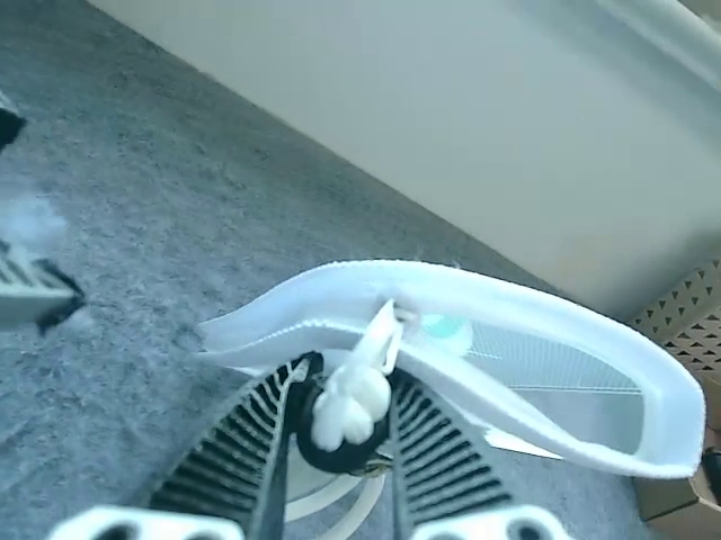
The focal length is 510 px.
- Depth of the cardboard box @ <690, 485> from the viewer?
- Approximately 18.1 in
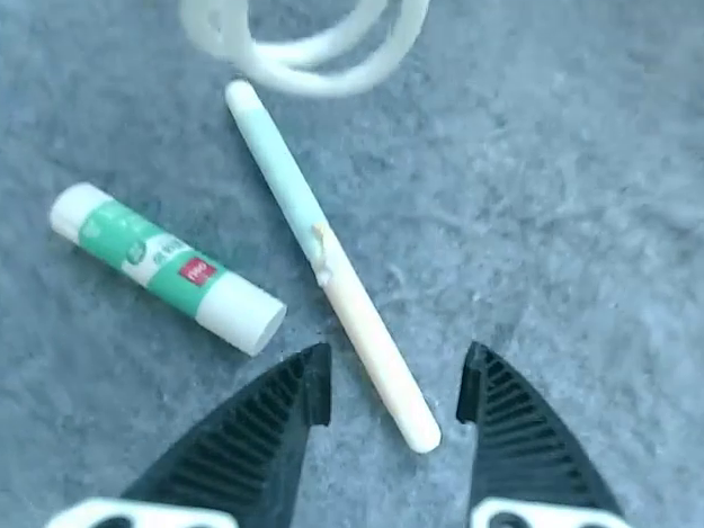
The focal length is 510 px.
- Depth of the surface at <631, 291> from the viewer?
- Approximately 6.8 in
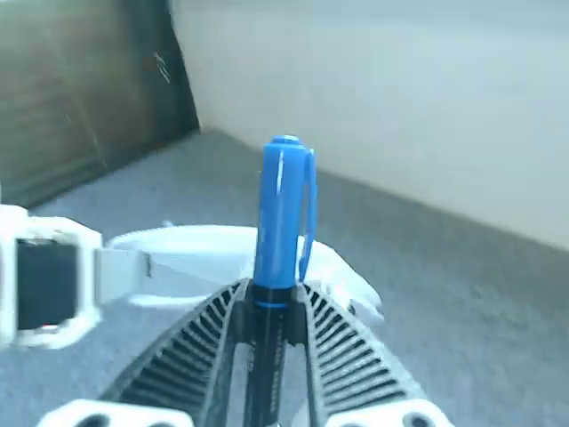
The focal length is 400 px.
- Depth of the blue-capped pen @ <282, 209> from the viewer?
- Approximately 4.7 in
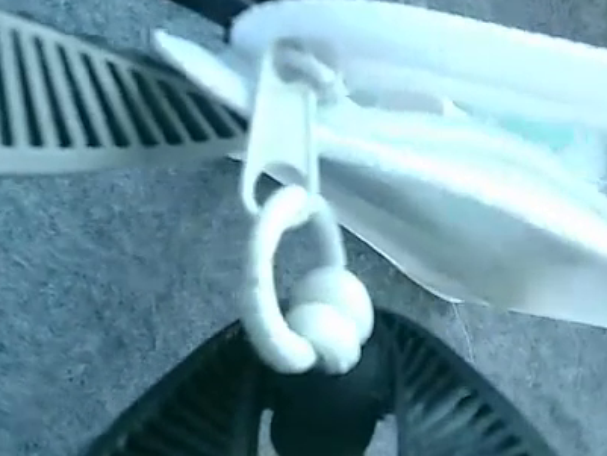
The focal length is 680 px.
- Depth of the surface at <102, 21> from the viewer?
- Approximately 11.0 in
